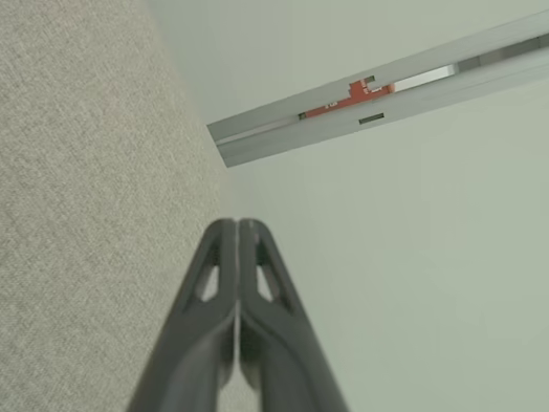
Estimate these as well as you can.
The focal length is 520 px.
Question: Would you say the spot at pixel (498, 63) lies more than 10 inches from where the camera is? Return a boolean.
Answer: True

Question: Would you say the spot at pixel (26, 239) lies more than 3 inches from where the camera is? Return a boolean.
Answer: True

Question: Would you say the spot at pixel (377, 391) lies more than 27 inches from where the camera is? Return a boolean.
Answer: True

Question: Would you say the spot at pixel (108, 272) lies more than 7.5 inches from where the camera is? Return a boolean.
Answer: True

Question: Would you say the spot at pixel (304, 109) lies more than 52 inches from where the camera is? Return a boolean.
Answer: False

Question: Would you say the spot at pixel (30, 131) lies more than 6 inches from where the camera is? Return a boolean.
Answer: True

